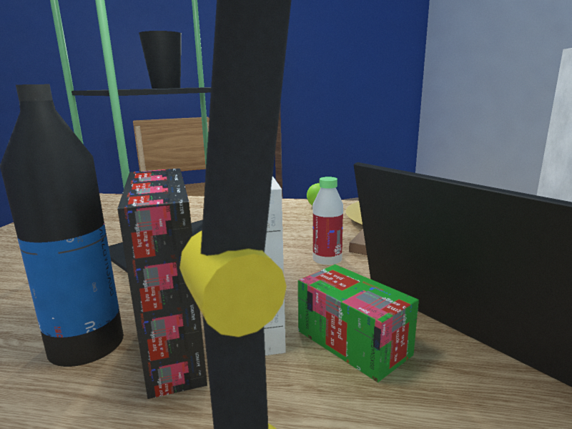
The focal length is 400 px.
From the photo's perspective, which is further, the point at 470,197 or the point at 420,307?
the point at 420,307

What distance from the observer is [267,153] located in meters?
0.23

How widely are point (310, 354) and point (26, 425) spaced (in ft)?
0.97

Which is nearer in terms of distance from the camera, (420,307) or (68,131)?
(68,131)

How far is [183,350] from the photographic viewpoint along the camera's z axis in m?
0.41

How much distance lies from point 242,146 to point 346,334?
0.30 m

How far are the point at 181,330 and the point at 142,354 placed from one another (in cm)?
4.4

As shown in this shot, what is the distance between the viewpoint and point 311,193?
3.303 ft

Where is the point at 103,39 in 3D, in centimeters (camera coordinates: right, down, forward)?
(-24.5, -23.5, 53.6)

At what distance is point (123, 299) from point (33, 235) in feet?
0.73

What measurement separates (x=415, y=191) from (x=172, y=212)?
10.85 inches

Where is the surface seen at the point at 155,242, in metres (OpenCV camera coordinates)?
(-0.120, 0.025, 0.366)

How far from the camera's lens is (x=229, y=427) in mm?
279

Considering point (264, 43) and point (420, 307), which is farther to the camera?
point (420, 307)

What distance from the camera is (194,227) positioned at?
88.4 cm

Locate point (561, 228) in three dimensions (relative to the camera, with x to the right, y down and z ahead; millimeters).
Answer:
(243, 12, 353)

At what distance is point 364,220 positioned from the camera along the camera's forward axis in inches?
22.20

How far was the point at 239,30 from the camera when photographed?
209 millimetres

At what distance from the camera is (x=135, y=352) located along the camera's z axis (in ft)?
1.59

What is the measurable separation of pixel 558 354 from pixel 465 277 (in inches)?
4.49

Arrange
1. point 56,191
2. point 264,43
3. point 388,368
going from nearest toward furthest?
1. point 264,43
2. point 56,191
3. point 388,368

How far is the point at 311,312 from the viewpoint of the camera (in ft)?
1.60

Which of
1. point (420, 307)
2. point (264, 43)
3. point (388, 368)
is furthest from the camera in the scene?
point (420, 307)
